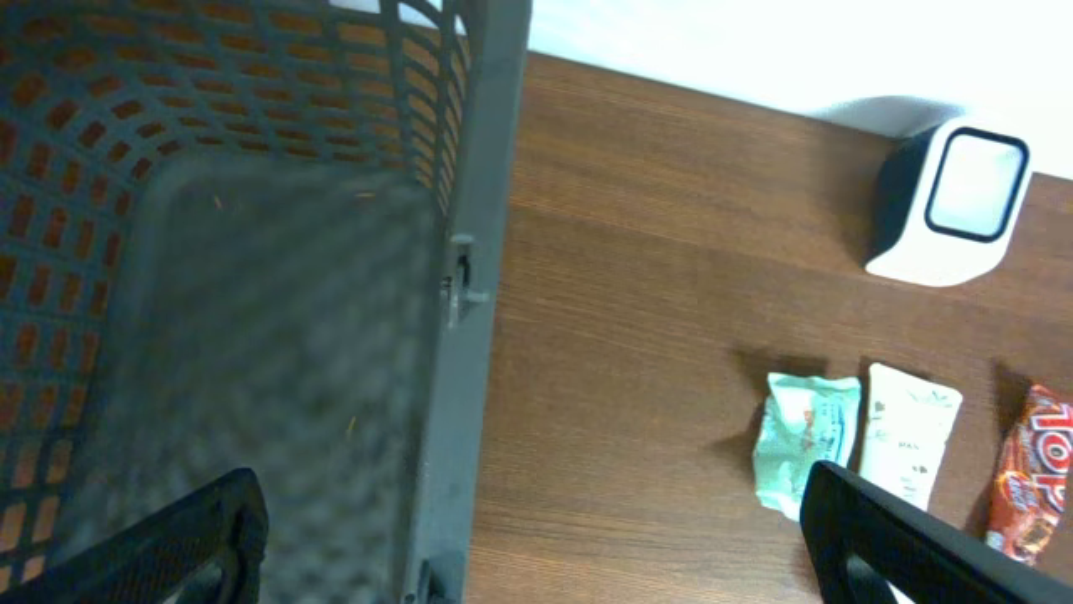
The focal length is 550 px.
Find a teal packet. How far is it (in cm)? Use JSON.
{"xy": [813, 403], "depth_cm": 43.9}
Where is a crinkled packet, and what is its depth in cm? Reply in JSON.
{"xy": [1033, 467], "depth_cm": 46.7}
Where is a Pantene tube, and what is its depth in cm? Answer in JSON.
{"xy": [914, 405], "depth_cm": 46.2}
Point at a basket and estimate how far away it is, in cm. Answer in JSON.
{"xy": [259, 143], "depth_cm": 41.6}
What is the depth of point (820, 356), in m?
0.484
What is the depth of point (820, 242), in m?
0.502
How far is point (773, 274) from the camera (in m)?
0.493
